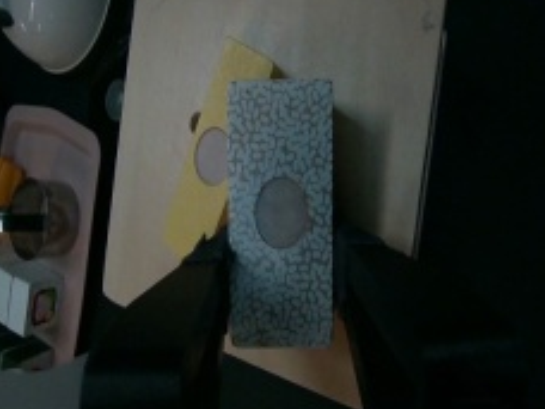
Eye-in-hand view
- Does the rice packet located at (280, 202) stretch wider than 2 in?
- No.
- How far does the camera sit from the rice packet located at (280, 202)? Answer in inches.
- Close to 4.8 in.
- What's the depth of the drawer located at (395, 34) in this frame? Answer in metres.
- About 0.144 m.
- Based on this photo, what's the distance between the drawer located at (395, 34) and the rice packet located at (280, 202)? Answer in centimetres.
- I get 6.9 cm.
